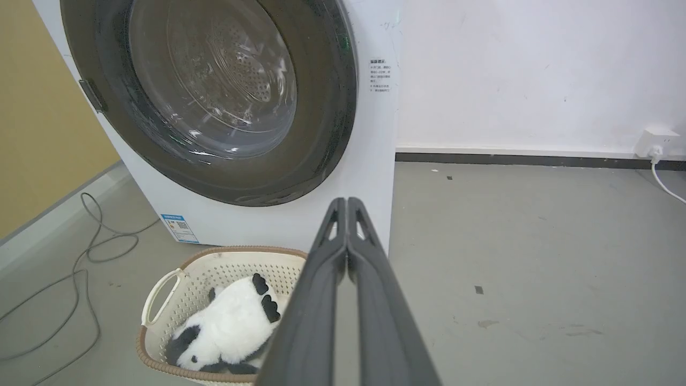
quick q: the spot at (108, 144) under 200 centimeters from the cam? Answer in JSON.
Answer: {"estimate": true}
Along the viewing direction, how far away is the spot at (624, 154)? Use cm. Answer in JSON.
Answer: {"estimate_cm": 88}
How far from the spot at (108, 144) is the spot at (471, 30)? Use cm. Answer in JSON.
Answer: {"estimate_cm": 138}
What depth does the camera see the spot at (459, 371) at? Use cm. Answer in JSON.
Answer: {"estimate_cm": 48}
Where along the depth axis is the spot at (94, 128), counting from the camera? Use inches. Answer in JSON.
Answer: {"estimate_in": 39}
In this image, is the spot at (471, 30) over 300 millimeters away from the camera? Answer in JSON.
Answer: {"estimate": true}
